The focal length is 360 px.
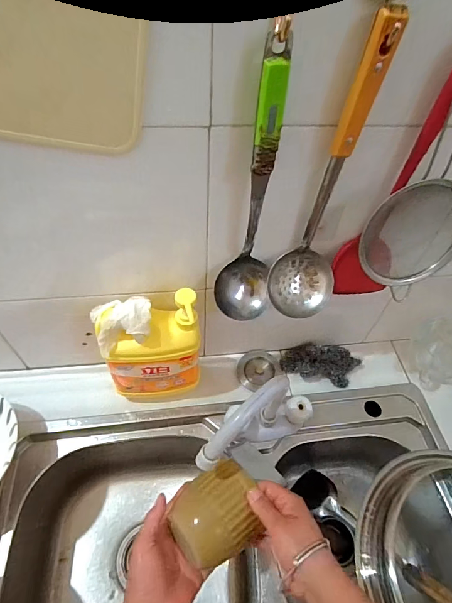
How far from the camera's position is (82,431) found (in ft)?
2.050

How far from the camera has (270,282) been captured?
49.3cm

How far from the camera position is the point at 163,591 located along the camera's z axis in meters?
0.366

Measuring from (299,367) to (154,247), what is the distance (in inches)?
14.42

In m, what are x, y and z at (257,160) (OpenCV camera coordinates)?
(0.031, -0.140, 0.354)

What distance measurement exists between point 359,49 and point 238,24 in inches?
4.23

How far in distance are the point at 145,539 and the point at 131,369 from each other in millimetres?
227

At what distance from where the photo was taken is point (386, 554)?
48.2cm

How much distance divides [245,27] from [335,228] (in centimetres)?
26.1

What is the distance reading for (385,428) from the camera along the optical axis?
638 millimetres

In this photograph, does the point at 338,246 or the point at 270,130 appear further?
the point at 338,246

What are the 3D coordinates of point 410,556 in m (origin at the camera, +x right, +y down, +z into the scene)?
(0.330, 0.455, 0.637)

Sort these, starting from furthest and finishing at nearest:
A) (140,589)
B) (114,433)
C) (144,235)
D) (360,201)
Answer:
(114,433) > (144,235) > (360,201) > (140,589)

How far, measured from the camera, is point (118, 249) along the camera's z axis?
504mm

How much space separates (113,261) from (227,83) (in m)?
0.285

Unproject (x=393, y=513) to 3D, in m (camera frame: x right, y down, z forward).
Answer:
(0.242, 0.307, 0.517)

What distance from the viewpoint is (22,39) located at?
275mm

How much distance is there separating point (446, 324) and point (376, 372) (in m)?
0.152

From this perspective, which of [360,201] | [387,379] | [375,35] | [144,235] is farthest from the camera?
[387,379]

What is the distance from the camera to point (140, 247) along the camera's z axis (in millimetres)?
502

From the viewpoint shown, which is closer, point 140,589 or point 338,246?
point 140,589

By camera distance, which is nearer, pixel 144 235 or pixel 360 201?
pixel 360 201

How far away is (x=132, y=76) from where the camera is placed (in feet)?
0.999
